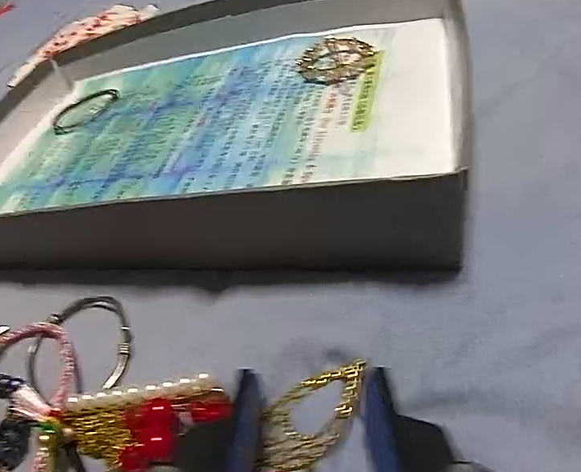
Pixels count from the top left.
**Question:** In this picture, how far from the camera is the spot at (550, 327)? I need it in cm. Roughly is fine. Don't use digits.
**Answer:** twelve centimetres

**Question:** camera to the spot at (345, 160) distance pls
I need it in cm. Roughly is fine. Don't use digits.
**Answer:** nineteen centimetres

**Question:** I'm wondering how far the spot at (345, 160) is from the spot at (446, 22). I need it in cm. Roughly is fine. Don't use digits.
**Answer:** twelve centimetres

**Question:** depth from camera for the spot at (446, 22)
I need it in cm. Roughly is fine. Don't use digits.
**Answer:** twenty-four centimetres

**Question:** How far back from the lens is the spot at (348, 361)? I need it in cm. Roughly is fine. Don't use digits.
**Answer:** thirteen centimetres

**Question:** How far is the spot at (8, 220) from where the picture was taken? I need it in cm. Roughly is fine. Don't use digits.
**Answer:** seventeen centimetres

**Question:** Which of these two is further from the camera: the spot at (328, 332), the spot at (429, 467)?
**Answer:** the spot at (328, 332)

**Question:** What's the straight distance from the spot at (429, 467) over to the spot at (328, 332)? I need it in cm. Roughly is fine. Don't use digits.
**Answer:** six centimetres

